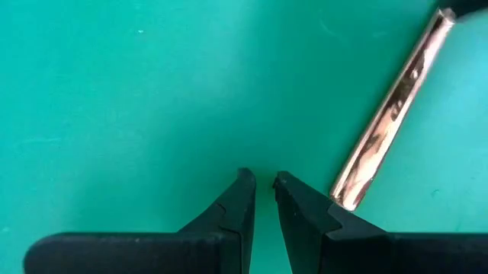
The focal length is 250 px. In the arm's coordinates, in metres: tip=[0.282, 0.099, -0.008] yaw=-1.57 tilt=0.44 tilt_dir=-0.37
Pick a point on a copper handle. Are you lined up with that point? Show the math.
Copper handle: at (385, 114)
Where the gripper would land: (268, 182)
Offset right in the picture ≈ 0.055 m
Offset up in the picture ≈ 0.031 m
Picture right, in the arm's axes = (cos(yaw), sin(yaw)) = (cos(-1.57), sin(-1.57)) = (0.001, -1.000)
Picture up, in the arm's axes = (-sin(yaw), cos(yaw)) = (1.000, 0.001)
Move = offset right × picture right + offset up × picture up = 0.055 × (0.001, -1.000) + 0.031 × (1.000, 0.001) = (0.031, -0.055) m
Goal = tip + move = (0.282, 0.099) + (0.031, -0.055) = (0.313, 0.044) m
Distance to move = √(0.031² + (-0.055)²) = 0.063 m
Lined up (within 0.02 m)? 0.063 ≥ 0.02, so no
